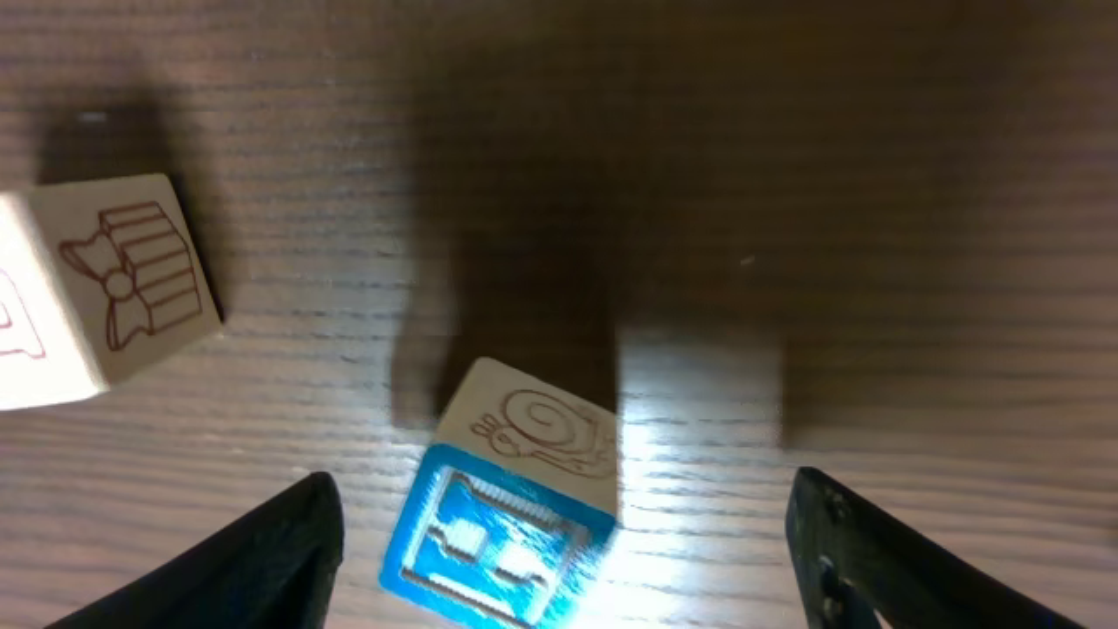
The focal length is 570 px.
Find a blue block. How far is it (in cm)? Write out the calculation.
Pixel: (495, 552)
Edge pixels: (402, 511), (584, 588)
Apparent size = sqrt((584 - 402)^2 + (588 - 511)^2) = 198 px
Physical size: about 2.9 cm
Distance from the camera = focal length * physical size / apparent size = 570 * 2.9 / 198 = 8.3 cm
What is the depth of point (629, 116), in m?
0.093
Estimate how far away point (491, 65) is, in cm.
9.2
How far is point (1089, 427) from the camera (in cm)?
10.0
